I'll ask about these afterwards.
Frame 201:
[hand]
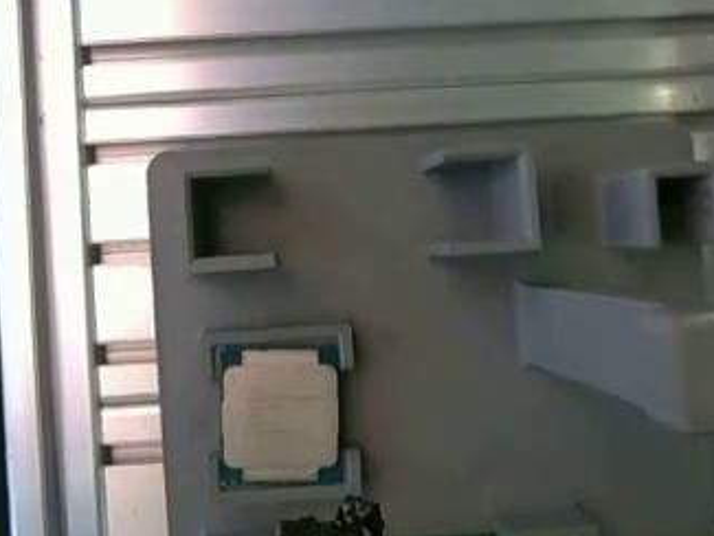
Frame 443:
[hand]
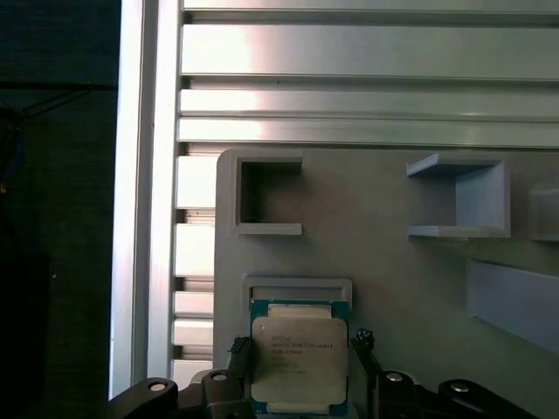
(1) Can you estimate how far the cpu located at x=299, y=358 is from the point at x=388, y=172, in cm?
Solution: Approx. 11.1 centimeters.
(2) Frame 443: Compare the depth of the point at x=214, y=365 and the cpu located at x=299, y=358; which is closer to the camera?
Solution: The cpu located at x=299, y=358.
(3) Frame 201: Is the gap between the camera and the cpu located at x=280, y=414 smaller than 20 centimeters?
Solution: No.
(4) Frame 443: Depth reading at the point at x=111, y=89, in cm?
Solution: Approx. 103.0 centimeters.
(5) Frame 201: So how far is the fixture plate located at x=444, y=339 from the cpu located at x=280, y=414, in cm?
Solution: Approx. 7.2 centimeters.
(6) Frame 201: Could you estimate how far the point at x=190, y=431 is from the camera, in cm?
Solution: Approx. 33.8 centimeters.
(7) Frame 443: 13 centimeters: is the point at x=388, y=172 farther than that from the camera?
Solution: Yes.
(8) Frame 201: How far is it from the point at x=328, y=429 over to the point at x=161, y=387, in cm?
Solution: Approx. 6.7 centimeters.
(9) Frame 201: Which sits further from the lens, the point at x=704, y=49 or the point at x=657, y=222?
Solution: The point at x=704, y=49.
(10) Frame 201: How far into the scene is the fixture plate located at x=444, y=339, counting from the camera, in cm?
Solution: Approx. 34.9 centimeters.
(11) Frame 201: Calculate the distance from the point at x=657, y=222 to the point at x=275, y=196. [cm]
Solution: Approx. 14.0 centimeters.
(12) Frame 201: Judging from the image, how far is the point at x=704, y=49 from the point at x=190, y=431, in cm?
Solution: Approx. 25.8 centimeters.
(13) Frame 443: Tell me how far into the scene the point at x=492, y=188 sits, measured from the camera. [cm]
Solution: Approx. 16.0 centimeters.
